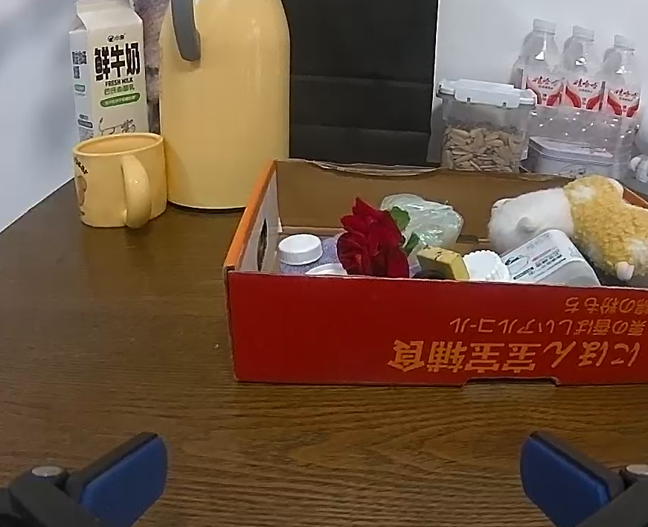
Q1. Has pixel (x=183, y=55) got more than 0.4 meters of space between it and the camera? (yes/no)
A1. Yes.

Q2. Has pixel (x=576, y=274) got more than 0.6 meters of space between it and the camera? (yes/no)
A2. No.

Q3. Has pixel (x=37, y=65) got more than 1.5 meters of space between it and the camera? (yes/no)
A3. No.

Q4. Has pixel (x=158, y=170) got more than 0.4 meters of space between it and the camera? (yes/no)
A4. Yes.

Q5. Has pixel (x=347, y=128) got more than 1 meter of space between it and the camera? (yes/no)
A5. No.

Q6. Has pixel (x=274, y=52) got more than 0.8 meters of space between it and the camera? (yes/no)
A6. No.

